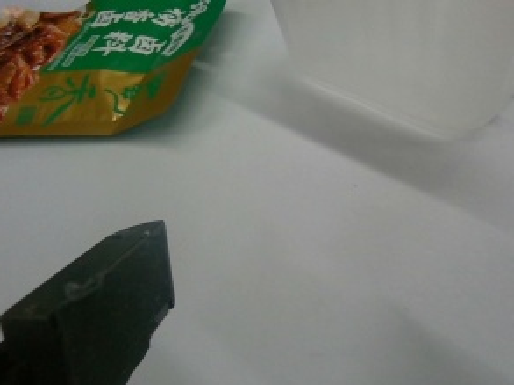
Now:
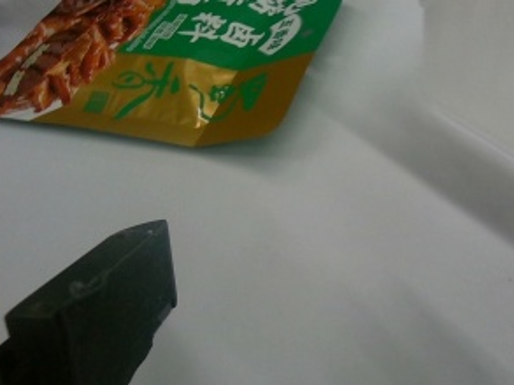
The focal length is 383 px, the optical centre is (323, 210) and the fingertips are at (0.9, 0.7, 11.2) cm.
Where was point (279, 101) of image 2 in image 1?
[173, 86]
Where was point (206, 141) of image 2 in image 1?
[120, 129]
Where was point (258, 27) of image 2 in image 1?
[161, 37]
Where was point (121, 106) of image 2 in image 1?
[48, 114]
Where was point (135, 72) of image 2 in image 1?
[58, 87]
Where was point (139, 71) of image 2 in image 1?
[60, 85]
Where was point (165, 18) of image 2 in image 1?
[80, 40]
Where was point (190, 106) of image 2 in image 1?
[106, 105]
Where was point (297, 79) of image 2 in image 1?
[185, 70]
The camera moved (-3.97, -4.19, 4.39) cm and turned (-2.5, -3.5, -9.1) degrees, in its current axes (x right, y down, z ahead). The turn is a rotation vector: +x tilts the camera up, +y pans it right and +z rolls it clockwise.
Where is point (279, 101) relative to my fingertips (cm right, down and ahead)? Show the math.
In image 1: (173, 86)
Lens distortion: small
With the camera's turn undone = (173, 86) rotated by (2.5, 3.5, 9.1) degrees = (220, 50)
Shift in x = 220 - 279 = -59 px
Pixels from centre = 220 - 323 = -103 px
Depth = (focal length · move right - pixels from centre · move ahead) / shift = (383 · (-3.97) - (-103) · 4.39) / (-59) = (-1520.51 - (-452.17)) / (-59) = -1068.34 / (-59) = 18.1 cm
Right of the camera = (x - centre x) · depth / focal length = (279 - 323) · 18.1 / 383 = -2.1 cm
Down from the camera = (y - centre y) · depth / focal length = (101 - 210) · 18.1 / 383 = -5.2 cm
Offset = (right, down, depth) - fingertips = (-2.1, -5.2, 18.1) - (0.9, 0.7, 11.2) = (-3.0, -5.9, 6.9) cm
Between the fingers? no
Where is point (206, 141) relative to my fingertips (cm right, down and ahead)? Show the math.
In image 1: (120, 129)
Lens distortion: small
With the camera's turn undone = (120, 129) rotated by (2.5, 3.5, 9.1) degrees = (163, 85)
Shift in y = 85 - 141 = -56 px
Pixels from centre = 85 - 210 = -125 px
Depth = (focal length · move down - pixels from centre · move ahead) / shift = (383 · (-4.19) - (-125) · 4.39) / (-56) = (-1604.77 - (-548.75)) / (-56) = -1056.02 / (-56) = 18.9 cm
Right of the camera = (x - centre x) · depth / focal length = (206 - 323) · 18.9 / 383 = -5.8 cm
Down from the camera = (y - centre y) · depth / focal length = (141 - 210) · 18.9 / 383 = -3.4 cm
Offset = (right, down, depth) - fingertips = (-5.8, -3.4, 18.9) - (0.9, 0.7, 11.2) = (-6.7, -4.1, 7.7) cm
Between the fingers? no
